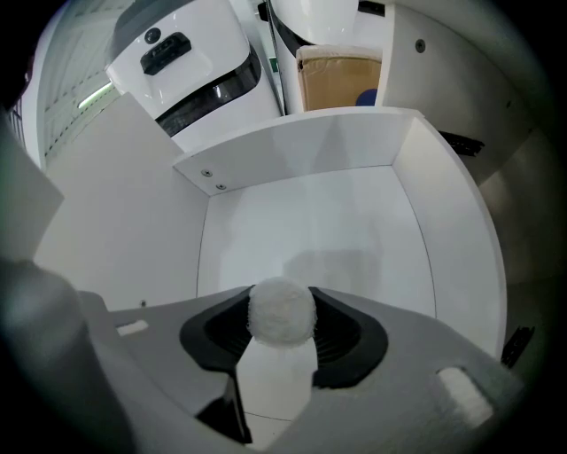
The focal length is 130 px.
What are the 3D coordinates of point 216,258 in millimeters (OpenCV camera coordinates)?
(-88, 46, 161)

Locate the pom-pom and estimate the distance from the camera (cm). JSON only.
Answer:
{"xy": [281, 310], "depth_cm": 8.5}

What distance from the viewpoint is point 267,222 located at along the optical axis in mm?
163

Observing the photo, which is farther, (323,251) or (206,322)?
(323,251)

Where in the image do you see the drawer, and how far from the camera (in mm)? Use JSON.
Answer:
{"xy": [301, 151], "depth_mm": 141}

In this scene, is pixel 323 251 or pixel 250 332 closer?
pixel 250 332

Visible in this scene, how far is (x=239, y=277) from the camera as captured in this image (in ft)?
0.480

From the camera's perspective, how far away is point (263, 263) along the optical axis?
5.77 inches

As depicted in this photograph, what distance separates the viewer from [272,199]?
0.173 meters

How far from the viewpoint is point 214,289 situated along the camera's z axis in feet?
0.480

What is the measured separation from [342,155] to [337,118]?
4.9 centimetres

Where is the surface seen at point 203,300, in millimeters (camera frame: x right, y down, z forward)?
(-53, 50, 72)

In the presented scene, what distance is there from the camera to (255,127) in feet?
0.382

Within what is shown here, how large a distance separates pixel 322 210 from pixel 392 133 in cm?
12.6

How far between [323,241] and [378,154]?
0.439 feet

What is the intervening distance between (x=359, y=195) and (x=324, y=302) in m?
0.130

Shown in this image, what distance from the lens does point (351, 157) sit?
14.8 centimetres

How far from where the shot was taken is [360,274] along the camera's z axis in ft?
0.400

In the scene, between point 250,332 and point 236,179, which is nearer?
point 250,332
